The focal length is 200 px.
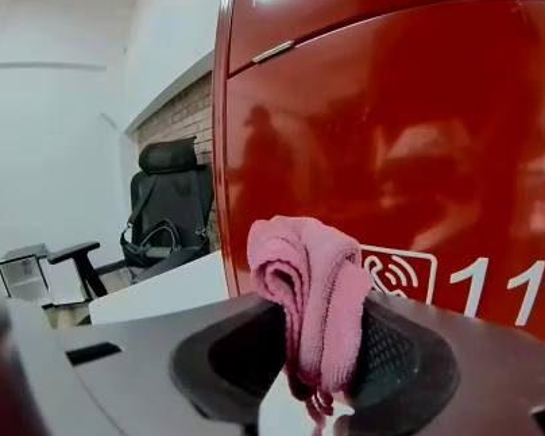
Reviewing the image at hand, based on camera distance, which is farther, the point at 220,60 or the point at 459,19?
the point at 220,60

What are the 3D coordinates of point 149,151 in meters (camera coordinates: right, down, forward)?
(-0.639, -0.313, 0.971)

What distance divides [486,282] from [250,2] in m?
0.255

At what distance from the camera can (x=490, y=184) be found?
53 mm

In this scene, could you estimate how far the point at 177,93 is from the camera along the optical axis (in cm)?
114.6

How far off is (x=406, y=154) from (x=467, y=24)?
6.9 centimetres

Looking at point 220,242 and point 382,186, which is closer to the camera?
point 382,186

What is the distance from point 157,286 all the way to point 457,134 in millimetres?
545

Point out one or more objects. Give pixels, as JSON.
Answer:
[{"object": "cloth", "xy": [308, 286]}]

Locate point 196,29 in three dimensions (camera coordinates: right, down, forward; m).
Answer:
(-0.370, -0.770, 0.655)

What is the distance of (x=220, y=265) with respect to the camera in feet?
1.715

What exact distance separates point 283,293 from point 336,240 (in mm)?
34

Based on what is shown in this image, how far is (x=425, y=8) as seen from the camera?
0.047 meters

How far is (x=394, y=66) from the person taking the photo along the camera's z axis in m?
0.068

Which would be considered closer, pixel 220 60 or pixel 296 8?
pixel 296 8

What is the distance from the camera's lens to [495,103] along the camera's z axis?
43 millimetres

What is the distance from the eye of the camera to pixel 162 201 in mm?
968

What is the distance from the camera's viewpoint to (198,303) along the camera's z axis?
0.387 metres
